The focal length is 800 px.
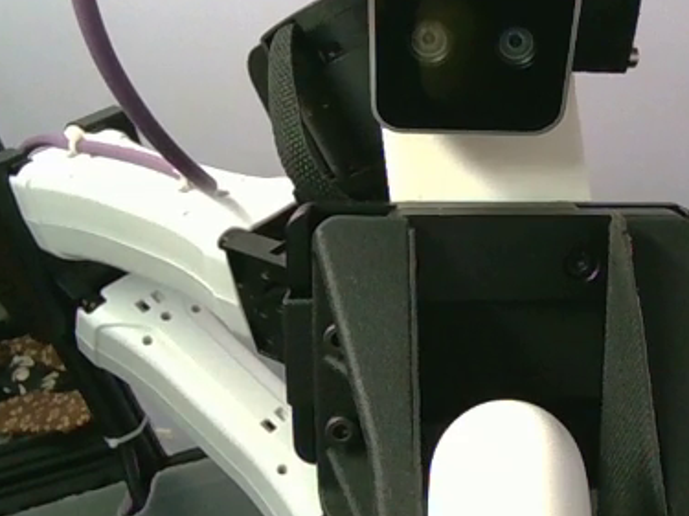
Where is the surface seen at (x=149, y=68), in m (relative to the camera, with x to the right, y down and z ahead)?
(-0.150, -0.150, 0.669)

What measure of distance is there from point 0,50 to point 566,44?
1.982 feet

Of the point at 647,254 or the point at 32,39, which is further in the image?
the point at 32,39

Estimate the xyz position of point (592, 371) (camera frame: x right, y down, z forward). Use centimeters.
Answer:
(5.2, 2.4, 16.2)

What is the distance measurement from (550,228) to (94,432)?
836 millimetres

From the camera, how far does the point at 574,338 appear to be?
163 mm

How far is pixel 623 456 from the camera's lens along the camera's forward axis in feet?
0.443

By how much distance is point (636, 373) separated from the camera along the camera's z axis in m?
0.135

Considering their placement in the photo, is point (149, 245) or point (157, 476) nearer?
point (149, 245)

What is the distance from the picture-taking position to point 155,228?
0.411 metres

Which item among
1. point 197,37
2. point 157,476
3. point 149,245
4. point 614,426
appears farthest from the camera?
point 157,476

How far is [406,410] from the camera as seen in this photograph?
13.4cm

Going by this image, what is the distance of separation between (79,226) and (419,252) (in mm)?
319

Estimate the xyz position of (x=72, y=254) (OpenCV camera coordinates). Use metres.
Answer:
(-0.144, -0.002, 0.470)

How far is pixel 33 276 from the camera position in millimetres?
484

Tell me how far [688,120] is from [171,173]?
0.470 m

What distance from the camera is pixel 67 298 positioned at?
0.496 m

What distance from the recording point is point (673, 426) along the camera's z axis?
0.437 feet

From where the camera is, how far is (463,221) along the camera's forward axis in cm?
16.3

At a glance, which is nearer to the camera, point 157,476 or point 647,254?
point 647,254

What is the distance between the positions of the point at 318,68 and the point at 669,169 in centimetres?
56.1

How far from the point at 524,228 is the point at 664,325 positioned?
0.118 feet

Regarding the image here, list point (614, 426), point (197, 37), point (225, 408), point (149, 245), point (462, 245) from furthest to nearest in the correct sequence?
point (197, 37), point (225, 408), point (149, 245), point (462, 245), point (614, 426)
